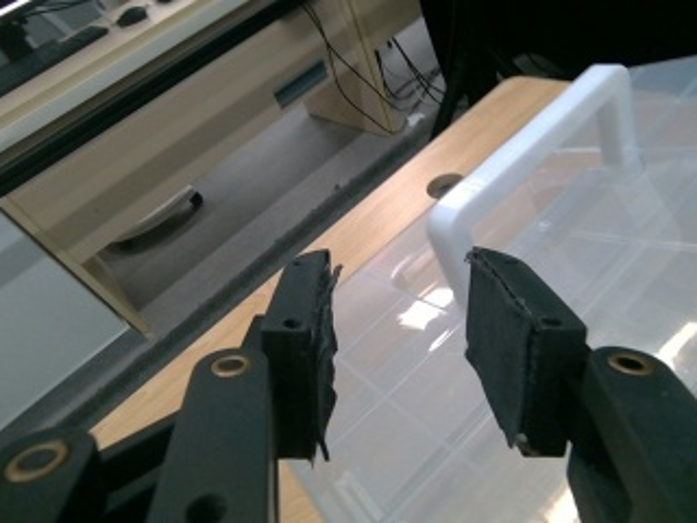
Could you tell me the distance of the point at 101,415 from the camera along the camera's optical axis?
136.9cm

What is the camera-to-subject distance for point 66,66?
1.275 metres

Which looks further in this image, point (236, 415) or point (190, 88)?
point (190, 88)

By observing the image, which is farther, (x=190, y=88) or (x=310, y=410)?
(x=190, y=88)

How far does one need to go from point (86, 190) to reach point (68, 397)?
638mm

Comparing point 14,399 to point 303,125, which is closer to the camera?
point 14,399

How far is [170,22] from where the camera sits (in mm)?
1277

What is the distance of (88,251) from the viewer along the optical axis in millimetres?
1353

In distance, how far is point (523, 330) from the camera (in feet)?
0.253

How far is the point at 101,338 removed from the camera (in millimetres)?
1441

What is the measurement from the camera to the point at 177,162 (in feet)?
4.618

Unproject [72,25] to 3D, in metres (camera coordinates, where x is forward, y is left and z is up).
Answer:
(1.823, 1.068, 0.917)

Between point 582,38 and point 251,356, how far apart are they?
54.63 inches

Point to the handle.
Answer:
(532,164)

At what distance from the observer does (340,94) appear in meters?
1.839

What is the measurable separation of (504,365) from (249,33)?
1.165 m

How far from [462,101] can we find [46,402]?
158.9cm

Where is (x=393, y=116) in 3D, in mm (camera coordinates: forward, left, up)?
(1831, -173, 562)
